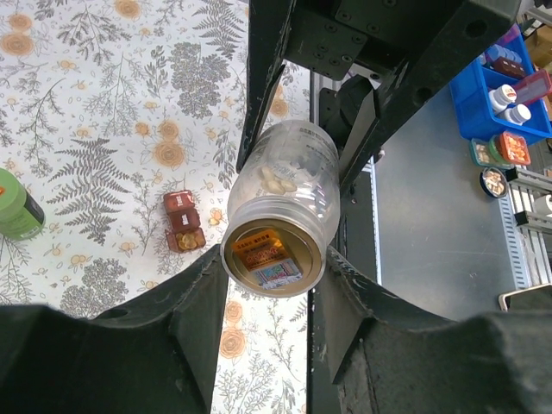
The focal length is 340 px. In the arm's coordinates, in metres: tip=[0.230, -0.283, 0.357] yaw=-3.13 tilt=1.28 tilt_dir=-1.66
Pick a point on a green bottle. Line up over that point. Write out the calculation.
Green bottle: at (21, 215)
Spot straight below the gripper: (272, 253)
Gap right in the picture ≈ -0.194 m
Gap up in the picture ≈ 0.090 m
Picture right, in the arm's axes = (cos(yaw), sin(yaw)) = (cos(-3.13), sin(-3.13)) = (-1.000, -0.012)
Picture up, in the arm's axes = (-sin(yaw), cos(yaw)) = (0.012, -1.000)
Move = gap right · picture right + gap up · picture up = -0.194 · (-1.000, -0.012) + 0.090 · (0.012, -1.000) = (0.195, -0.088) m
Target = tip + move = (0.230, -0.283) + (0.195, -0.088) = (0.425, -0.371) m
Distance to move = √(0.195² + (-0.088)²) = 0.214 m
Already lined up (within 0.02 m)? 0.214 ≥ 0.02, so no
